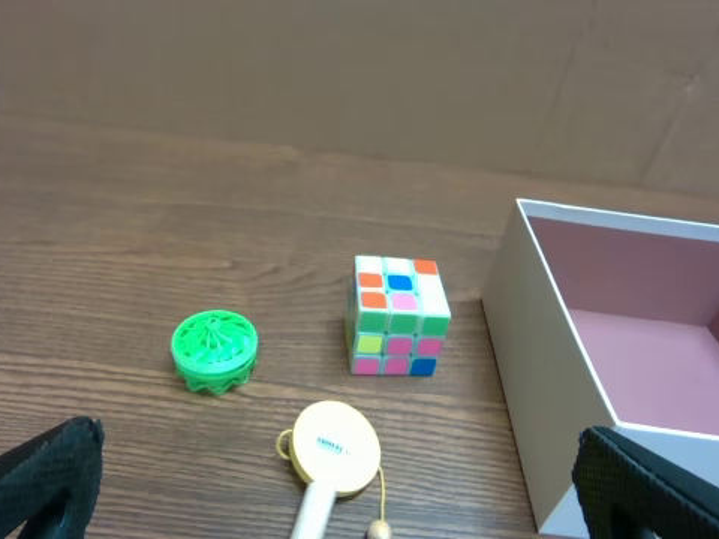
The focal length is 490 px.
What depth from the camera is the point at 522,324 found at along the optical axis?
307 mm

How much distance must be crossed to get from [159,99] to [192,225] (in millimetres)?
215

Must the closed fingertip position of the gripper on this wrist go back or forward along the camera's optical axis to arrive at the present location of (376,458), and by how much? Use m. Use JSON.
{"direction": "forward", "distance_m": 0.164}

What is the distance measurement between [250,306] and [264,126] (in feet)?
0.97

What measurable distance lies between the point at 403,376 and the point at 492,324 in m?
0.09

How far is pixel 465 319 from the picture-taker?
0.38m

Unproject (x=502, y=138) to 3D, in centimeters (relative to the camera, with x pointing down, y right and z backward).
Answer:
(-15.6, 17.0, -58.6)

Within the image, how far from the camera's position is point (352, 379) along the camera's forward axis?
316 mm

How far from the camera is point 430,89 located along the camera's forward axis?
0.55m

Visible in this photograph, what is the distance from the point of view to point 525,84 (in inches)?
21.58

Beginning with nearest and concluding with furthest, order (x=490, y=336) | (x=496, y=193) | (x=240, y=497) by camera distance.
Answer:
(x=240, y=497) < (x=490, y=336) < (x=496, y=193)

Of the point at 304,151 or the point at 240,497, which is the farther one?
the point at 304,151

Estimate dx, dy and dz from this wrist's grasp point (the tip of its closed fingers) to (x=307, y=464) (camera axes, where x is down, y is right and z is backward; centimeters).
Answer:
(6.4, -2.2, -14.8)

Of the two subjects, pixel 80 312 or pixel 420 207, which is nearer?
pixel 80 312

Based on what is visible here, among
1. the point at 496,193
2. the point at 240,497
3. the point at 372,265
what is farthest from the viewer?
the point at 496,193

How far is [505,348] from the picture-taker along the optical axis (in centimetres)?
32.8

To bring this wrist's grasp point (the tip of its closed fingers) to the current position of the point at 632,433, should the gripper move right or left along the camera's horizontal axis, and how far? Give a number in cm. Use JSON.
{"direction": "right", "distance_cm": 11.1}

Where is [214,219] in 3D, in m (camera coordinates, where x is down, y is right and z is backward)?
(-0.046, -0.134, -0.445)

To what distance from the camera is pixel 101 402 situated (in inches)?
10.86

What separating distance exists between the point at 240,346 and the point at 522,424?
6.84 inches

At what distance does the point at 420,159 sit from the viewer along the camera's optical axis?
60.2 centimetres

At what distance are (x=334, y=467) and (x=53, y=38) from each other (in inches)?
21.56

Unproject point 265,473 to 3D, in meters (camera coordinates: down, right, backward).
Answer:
(0.108, -0.050, -0.255)

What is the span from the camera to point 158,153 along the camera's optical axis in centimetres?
53.7

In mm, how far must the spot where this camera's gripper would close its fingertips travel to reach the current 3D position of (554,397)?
189

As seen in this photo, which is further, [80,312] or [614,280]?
[614,280]

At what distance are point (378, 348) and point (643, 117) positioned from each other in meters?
0.47
